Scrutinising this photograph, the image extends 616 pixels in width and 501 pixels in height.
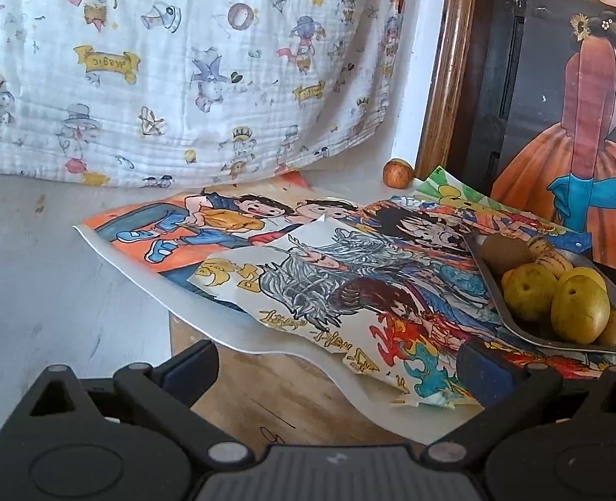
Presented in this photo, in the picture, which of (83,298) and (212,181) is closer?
(83,298)

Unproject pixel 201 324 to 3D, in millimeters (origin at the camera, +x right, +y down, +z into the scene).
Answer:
(-68, 47, 230)

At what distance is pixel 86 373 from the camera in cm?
39.1

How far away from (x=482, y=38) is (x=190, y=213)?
0.936 meters

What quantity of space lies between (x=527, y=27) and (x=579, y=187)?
479mm

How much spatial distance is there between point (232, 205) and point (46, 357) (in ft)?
0.987

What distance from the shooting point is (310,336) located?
0.668 ft

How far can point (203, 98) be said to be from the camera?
37.8 cm

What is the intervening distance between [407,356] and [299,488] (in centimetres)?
18.1

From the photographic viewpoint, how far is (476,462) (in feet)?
0.178

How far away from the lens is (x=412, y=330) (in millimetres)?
245

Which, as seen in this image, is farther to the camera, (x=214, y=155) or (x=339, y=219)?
(x=339, y=219)

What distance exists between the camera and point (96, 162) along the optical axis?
0.319m

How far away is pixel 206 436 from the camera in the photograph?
0.211 feet

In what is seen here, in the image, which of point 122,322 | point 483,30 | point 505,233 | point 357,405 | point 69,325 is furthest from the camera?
point 483,30

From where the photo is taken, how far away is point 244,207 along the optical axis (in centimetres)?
47.3

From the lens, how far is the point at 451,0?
2.286 ft

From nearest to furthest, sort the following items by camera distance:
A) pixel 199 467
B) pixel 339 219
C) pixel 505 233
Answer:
pixel 199 467 → pixel 339 219 → pixel 505 233

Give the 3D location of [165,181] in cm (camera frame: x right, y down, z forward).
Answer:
(-15.9, -7.7, 39.2)

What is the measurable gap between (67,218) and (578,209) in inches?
43.72

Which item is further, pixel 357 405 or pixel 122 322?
pixel 122 322

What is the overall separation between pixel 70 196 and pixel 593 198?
3.688ft

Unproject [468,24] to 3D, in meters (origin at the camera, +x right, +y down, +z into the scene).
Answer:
(0.364, -0.531, 0.699)
